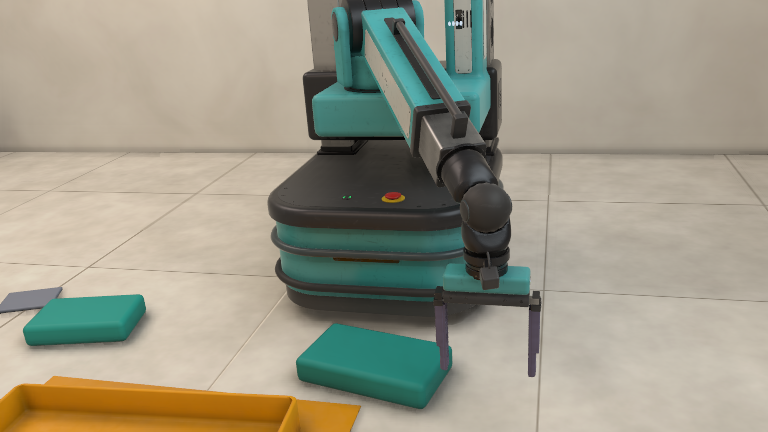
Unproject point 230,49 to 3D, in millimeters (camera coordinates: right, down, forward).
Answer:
(-612, -664, 2712)

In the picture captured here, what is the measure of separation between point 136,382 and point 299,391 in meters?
0.326

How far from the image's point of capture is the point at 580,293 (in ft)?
5.003

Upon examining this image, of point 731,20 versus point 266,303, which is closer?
point 266,303

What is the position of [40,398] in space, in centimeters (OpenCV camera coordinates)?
(-61.1, 32.4, 120.9)

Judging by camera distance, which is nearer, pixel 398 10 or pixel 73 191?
pixel 398 10

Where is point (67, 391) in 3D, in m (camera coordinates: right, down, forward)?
(-0.555, 0.308, 1.193)

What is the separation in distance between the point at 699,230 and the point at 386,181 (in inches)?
35.33

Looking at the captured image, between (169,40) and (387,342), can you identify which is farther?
(169,40)

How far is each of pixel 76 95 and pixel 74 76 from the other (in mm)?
83

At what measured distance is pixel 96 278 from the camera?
176.8cm

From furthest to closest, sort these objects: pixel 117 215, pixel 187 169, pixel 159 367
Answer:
pixel 187 169, pixel 117 215, pixel 159 367

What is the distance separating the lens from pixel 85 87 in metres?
2.931

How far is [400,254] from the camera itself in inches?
52.82

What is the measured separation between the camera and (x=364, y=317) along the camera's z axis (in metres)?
1.486

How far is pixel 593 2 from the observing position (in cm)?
233.8

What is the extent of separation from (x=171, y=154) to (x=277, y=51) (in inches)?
26.44

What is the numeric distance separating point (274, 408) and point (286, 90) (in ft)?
5.900

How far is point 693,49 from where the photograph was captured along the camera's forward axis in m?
2.317

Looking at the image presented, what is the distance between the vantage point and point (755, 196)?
2015mm

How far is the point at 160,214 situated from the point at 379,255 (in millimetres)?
1115

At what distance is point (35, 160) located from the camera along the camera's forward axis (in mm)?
2971

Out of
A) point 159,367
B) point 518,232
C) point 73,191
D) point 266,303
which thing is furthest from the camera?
point 73,191
